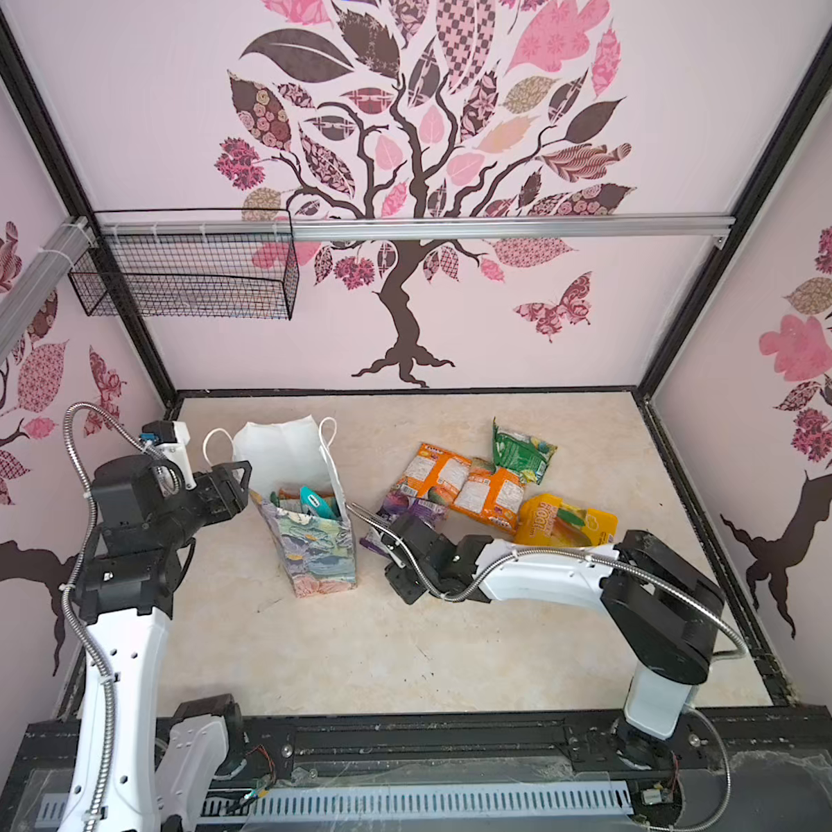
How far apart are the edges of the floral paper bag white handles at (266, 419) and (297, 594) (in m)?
0.315
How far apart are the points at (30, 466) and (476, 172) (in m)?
0.886
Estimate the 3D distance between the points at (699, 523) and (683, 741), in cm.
45.7
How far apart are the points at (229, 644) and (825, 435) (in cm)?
101.9
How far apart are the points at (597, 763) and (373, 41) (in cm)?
111.1
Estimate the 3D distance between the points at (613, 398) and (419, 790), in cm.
94.7
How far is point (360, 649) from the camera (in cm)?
84.8
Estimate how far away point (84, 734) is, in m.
0.407
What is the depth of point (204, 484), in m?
0.623
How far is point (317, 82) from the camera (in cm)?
77.0
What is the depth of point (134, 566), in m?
0.487
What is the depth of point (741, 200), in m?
0.911
